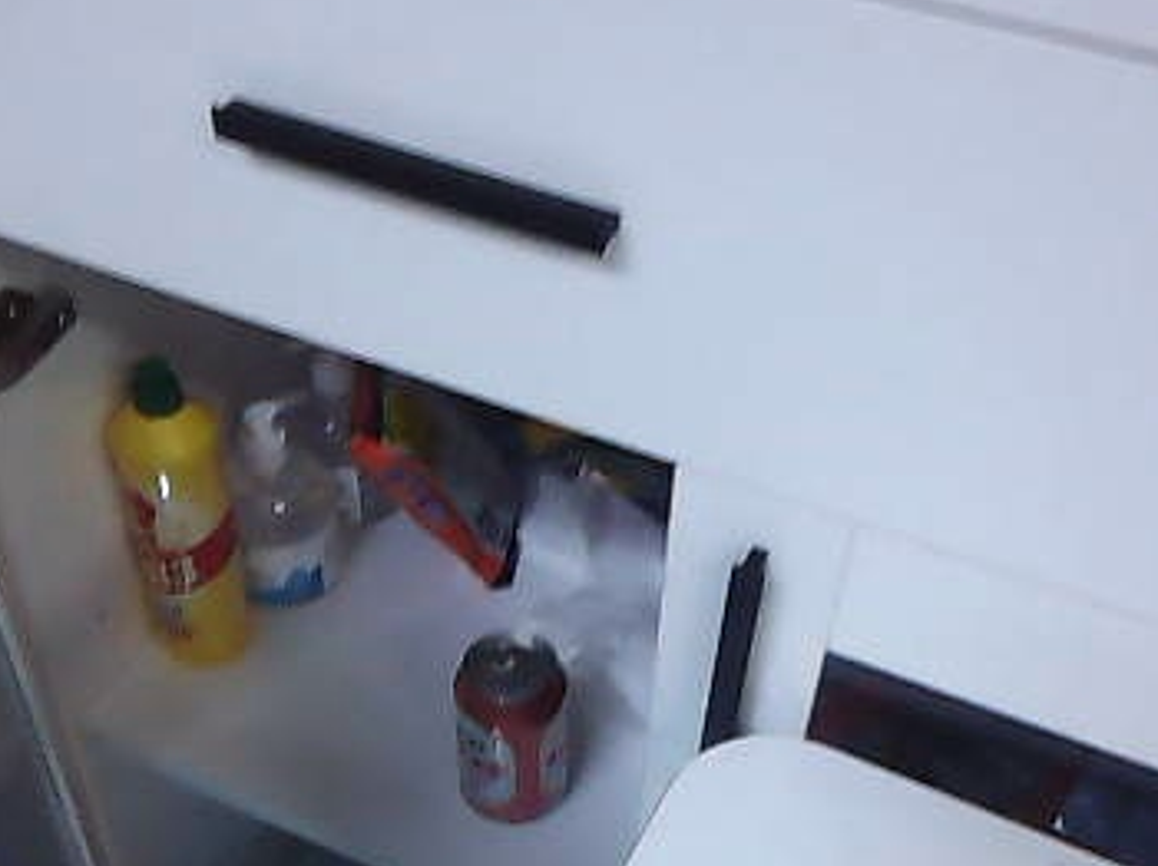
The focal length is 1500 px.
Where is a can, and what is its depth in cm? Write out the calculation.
Pixel: (507, 685)
Edges: (458, 728), (564, 728)
Size in the image = 564 - 458 = 106 px
Physical size ≈ 6.3 cm
Distance from the camera = focal length * physical size / size in the image = 1500 * 6.3 / 106 = 89.2 cm
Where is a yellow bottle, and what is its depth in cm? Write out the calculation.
Pixel: (160, 437)
Edges: (125, 520), (230, 503)
Size in the image = sqrt((230 - 125)^2 + (520 - 503)^2) = 106 px
Physical size ≈ 6.3 cm
Distance from the camera = focal length * physical size / size in the image = 1500 * 6.3 / 106 = 89.2 cm
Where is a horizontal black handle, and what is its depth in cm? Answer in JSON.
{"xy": [315, 147], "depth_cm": 50.4}
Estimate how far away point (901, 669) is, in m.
0.567
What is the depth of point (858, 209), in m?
0.443
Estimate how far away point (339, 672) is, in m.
1.019
